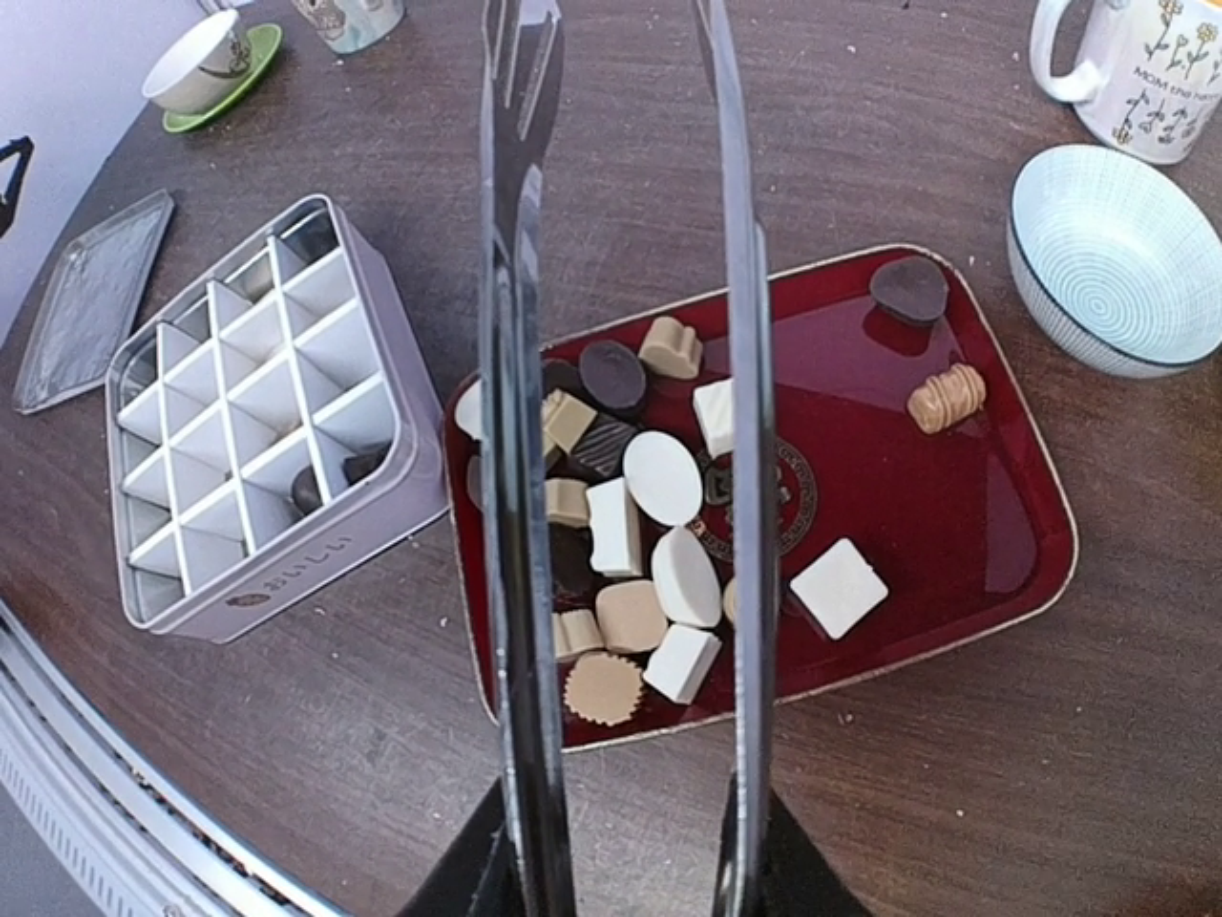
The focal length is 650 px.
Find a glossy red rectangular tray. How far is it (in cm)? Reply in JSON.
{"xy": [961, 516], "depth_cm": 23.5}
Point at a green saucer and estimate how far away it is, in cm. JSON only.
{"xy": [264, 37], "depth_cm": 48.4}
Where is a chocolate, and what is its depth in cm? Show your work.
Pixel: (613, 373)
Edges: (581, 379), (646, 379)
Apparent size = 646 - 581 = 65 px
True size: about 2.7 cm
Distance = focal length * true size / apparent size = 650 * 2.7 / 65 = 27.0 cm
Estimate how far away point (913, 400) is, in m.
0.25
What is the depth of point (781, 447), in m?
0.26
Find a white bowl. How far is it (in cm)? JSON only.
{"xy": [1114, 253], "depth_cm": 23.4}
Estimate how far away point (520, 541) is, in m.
0.07
